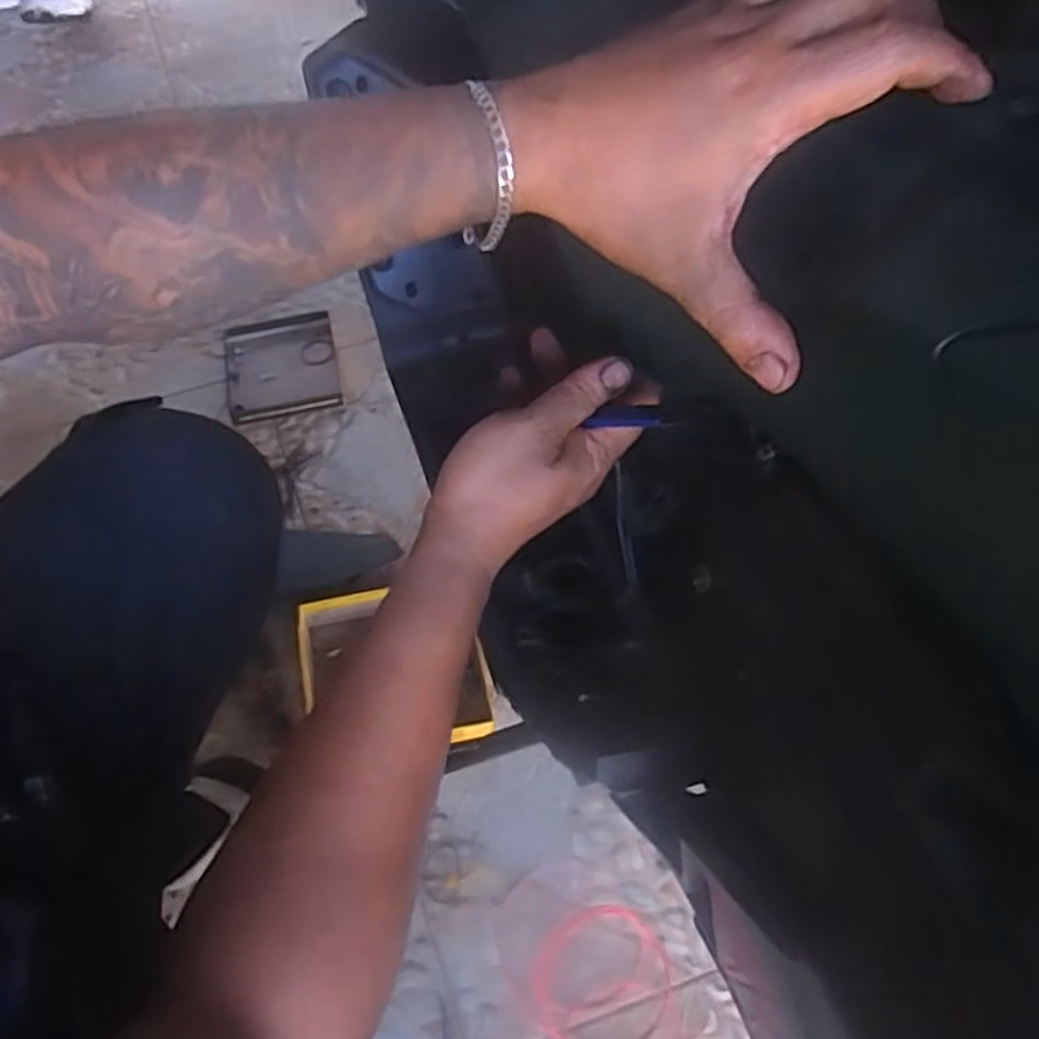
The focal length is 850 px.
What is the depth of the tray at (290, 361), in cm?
109.3
